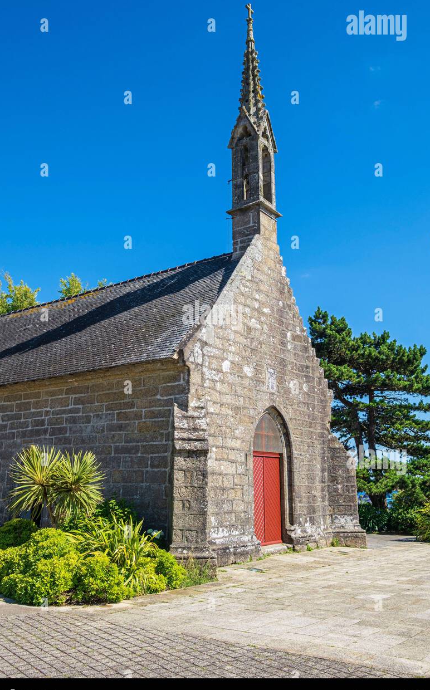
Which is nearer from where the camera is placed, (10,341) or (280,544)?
(280,544)

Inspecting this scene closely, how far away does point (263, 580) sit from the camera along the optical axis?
9.98 meters

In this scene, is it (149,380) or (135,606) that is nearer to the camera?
(135,606)

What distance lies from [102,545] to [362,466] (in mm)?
15501

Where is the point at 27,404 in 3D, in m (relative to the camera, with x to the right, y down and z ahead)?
(-4.84, 1.52, 14.48)

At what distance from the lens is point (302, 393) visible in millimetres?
16037

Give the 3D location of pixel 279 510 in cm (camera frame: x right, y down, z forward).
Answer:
(168, 430, 1462)

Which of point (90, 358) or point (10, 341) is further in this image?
point (10, 341)

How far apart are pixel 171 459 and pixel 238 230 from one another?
7.72m

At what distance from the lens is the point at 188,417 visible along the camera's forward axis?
10.7 m

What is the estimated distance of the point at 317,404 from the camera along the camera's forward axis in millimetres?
16777

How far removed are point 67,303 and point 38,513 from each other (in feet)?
27.7

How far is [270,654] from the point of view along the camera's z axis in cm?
532

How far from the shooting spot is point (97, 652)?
5342mm

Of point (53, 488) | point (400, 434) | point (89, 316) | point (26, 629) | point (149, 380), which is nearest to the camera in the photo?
point (26, 629)

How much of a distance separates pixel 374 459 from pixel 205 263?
11261 millimetres

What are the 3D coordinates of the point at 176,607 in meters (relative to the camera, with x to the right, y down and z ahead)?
(-0.52, 3.53, 7.56)

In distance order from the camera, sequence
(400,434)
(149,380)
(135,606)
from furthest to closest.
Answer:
(400,434) → (149,380) → (135,606)

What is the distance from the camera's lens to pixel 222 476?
12.0 metres

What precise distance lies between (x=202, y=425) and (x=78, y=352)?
4.95m

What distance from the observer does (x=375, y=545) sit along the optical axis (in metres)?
16.7

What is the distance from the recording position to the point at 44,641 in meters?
5.79

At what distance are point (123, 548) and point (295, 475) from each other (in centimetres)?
714
